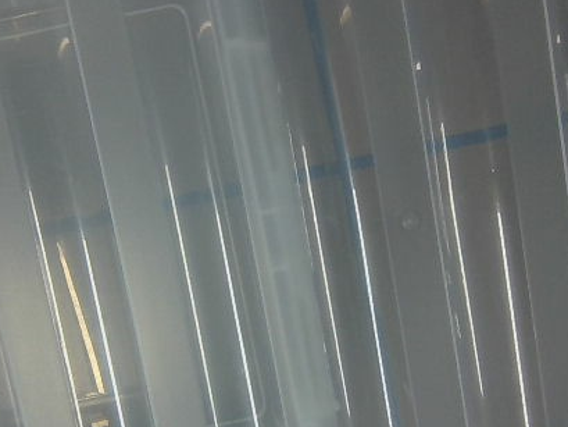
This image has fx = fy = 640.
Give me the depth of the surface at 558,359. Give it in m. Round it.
0.48 m

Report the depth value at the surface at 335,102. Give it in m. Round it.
0.46 m

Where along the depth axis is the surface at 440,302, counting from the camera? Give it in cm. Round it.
48 cm

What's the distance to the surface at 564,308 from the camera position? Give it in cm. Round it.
48 cm

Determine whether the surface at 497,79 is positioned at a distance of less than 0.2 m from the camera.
no

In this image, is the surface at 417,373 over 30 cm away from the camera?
yes

